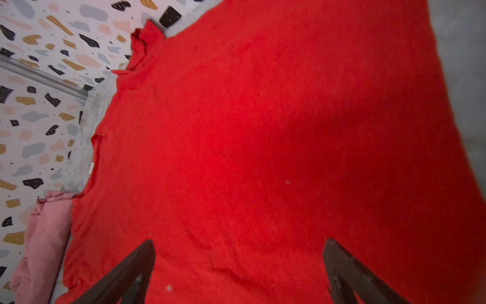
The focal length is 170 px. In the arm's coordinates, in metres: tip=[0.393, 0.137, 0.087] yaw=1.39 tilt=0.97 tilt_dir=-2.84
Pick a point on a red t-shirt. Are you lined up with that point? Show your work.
Red t-shirt: at (276, 137)
Where the gripper would land if lowered straight down: (281, 237)
Error right in the image ≈ 0.004 m
Error up in the image ≈ 0.086 m
Image right, in the arm's axes = (cos(yaw), sin(yaw)) = (cos(1.39), sin(1.39)) = (0.180, 0.984)
Image up, in the arm's axes = (-sin(yaw), cos(yaw)) = (-0.984, 0.180)
Move = error right × image right + error up × image up = 0.004 × (0.180, 0.984) + 0.086 × (-0.984, 0.180) = (-0.084, 0.019) m
Target = tip + move = (0.393, 0.137) + (-0.084, 0.019) = (0.309, 0.156) m
Length of the move = √((-0.084)² + 0.019²) = 0.086 m
Lined up (within 0.02 m)? 0.086 ≥ 0.02, so no
